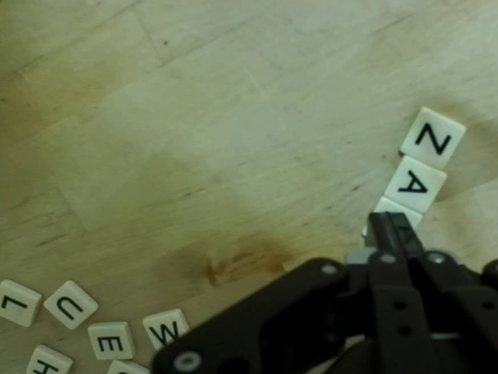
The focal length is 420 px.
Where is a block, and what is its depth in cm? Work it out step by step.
Pixel: (434, 136)
Endpoints: (410, 128), (455, 150)
Apparent span = √((455 − 410)² + (150 − 128)²) = 50 px
True span ≈ 2.0 cm
Distance = focal length × true span ÷ apparent span = 420 × 2.0 ÷ 50 = 16.8 cm
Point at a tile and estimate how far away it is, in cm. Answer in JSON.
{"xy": [17, 299], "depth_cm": 19.7}
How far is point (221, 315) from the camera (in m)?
0.100
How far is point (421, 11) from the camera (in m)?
0.149
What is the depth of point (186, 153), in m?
0.172
